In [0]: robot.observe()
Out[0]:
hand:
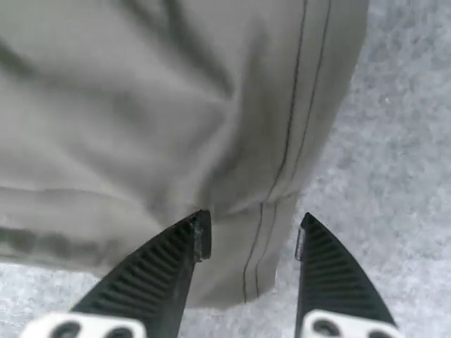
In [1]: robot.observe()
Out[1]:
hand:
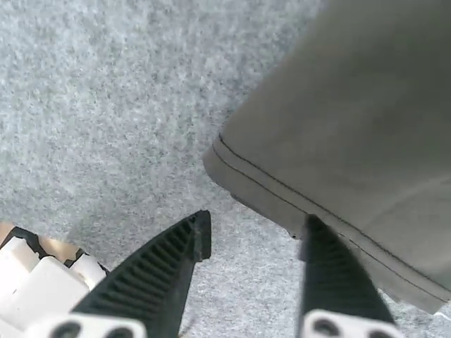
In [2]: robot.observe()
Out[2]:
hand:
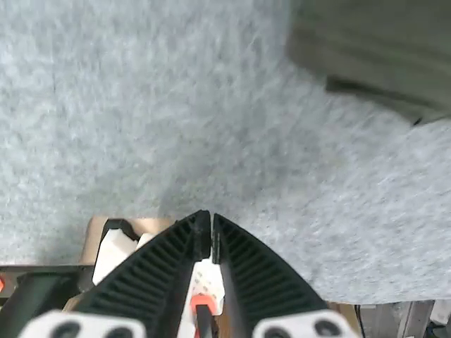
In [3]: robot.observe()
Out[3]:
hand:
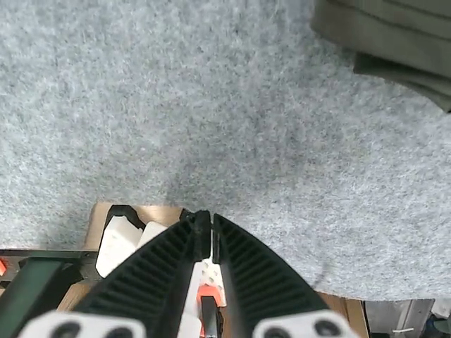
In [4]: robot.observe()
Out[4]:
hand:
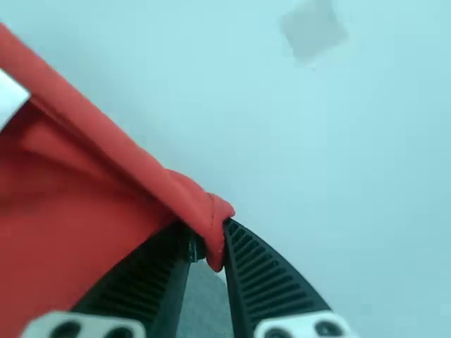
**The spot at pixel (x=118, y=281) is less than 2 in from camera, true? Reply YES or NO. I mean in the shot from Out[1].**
NO

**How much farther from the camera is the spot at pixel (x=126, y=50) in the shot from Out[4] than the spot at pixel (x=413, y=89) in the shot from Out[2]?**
12.2 in

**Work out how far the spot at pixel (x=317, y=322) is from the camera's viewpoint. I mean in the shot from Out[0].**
2.9 in

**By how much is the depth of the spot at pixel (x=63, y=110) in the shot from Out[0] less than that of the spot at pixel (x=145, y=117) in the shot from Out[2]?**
2.5 in

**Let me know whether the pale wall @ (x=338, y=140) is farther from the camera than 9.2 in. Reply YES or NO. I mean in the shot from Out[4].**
YES

